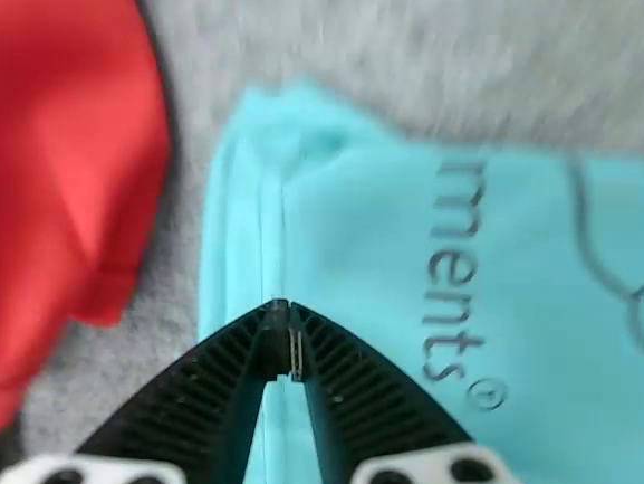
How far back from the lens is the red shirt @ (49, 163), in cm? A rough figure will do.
About 15 centimetres.
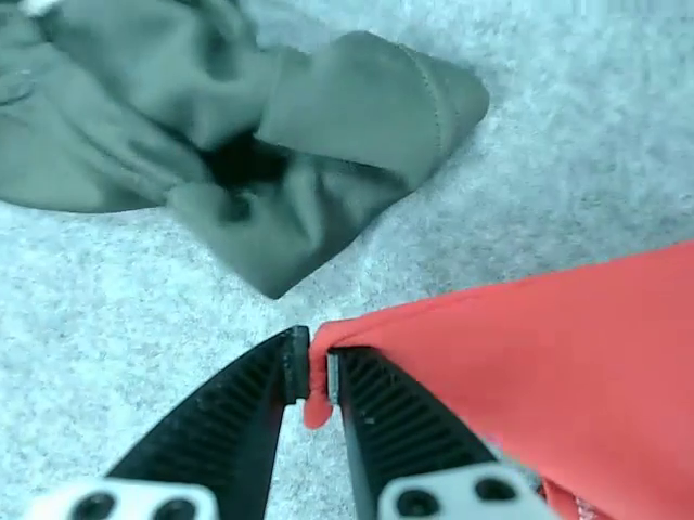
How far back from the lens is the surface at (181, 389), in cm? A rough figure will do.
About 19 centimetres.
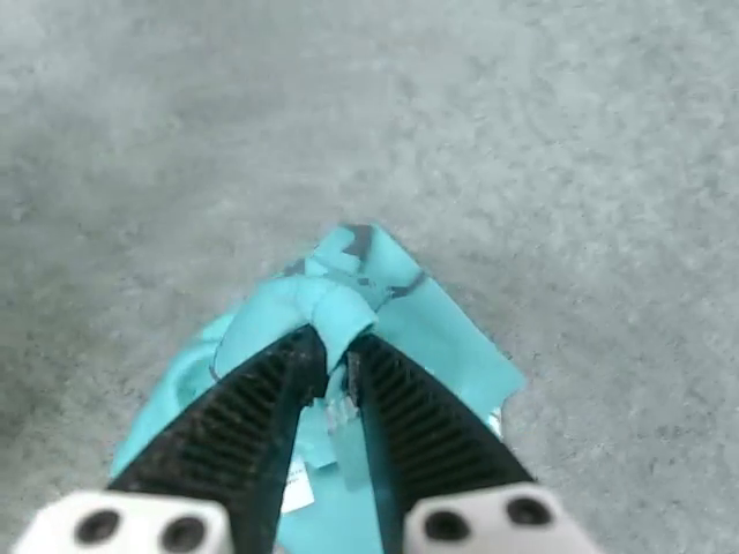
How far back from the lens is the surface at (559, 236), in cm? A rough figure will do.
About 25 centimetres.
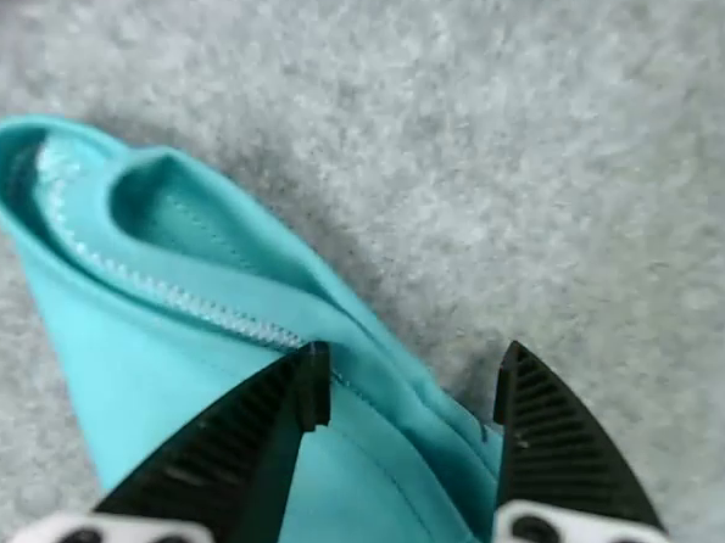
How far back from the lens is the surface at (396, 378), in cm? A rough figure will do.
About 13 centimetres.
